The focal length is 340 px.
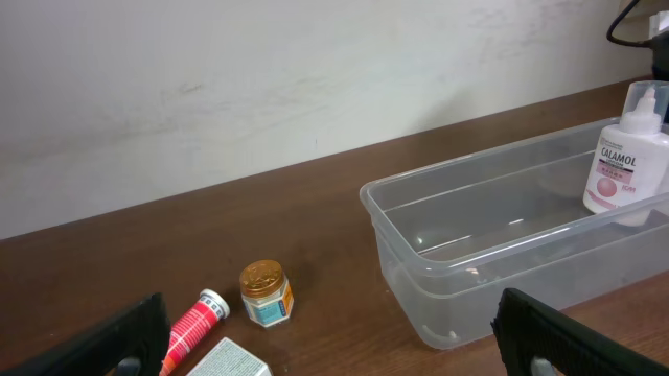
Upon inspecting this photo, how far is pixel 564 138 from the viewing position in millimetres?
355

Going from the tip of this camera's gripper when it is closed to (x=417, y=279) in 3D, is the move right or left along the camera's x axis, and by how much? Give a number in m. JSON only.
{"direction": "right", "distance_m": 0.056}

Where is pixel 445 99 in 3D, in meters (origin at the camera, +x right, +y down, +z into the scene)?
(0.220, -0.179, 0.678)

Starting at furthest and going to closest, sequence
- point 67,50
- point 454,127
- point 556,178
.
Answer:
point 454,127 > point 67,50 > point 556,178

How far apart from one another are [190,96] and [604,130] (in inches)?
21.94

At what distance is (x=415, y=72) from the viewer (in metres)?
0.636

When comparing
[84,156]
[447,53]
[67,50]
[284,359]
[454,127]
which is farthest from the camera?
[454,127]

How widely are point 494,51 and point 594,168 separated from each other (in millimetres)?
388

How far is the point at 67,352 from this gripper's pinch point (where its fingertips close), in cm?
5.9

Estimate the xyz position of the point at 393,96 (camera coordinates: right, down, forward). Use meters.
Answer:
(0.109, -0.175, 0.644)

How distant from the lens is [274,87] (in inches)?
22.66

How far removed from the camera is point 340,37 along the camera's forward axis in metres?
0.572

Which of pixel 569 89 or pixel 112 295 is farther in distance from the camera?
pixel 569 89

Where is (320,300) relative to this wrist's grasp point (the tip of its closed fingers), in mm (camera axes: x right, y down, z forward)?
(-15, 76, 240)

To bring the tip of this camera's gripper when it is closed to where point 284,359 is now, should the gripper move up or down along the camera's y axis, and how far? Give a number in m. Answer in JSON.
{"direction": "down", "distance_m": 0.109}

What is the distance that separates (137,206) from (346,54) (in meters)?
0.448

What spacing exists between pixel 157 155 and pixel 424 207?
1.497 feet

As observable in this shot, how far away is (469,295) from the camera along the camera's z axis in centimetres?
23.7

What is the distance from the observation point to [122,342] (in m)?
0.075

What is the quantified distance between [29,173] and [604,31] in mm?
1115

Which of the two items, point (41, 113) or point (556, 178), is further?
point (41, 113)

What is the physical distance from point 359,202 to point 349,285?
0.538 feet

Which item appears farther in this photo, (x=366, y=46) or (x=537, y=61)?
(x=537, y=61)

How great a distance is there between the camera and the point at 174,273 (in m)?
0.408

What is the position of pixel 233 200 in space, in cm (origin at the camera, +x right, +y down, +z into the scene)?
(-16.6, 1.8, 55.0)

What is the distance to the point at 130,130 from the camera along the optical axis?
0.540 metres

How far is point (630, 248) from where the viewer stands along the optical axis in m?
0.265
